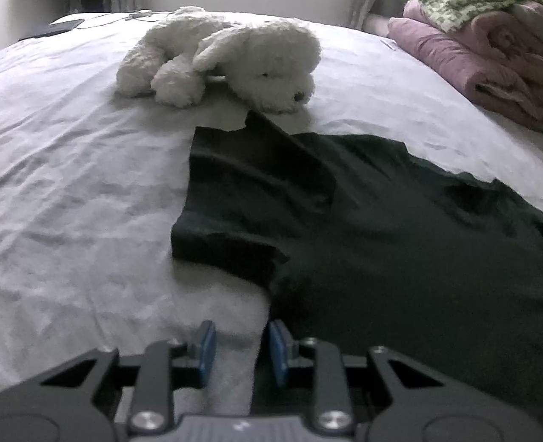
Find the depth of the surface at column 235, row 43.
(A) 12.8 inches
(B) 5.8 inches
A
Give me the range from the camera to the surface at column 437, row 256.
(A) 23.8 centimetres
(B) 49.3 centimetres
A
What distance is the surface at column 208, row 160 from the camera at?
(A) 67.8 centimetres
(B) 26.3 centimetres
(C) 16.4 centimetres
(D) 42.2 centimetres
B
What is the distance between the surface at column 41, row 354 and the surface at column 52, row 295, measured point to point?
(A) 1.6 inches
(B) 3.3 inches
A
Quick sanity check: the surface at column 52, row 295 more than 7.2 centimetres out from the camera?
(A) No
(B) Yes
B
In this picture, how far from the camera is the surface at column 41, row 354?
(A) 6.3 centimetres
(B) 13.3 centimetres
B
